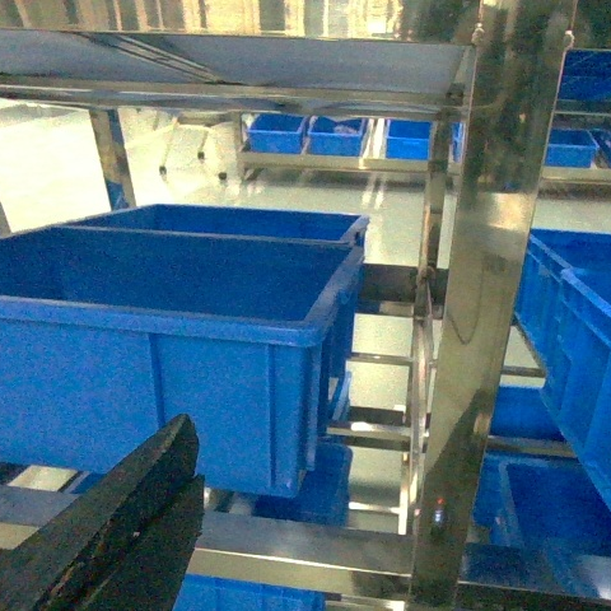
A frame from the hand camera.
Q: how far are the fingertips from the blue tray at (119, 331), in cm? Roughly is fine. 38 cm
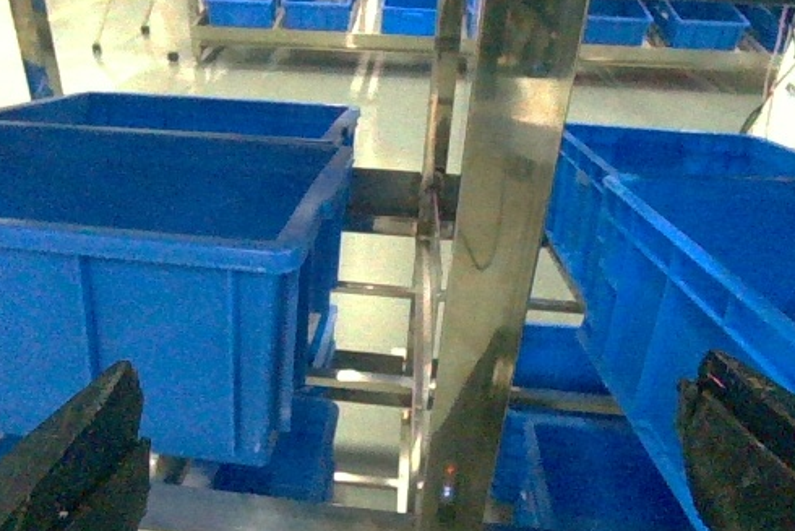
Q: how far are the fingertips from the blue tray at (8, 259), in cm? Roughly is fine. 40 cm
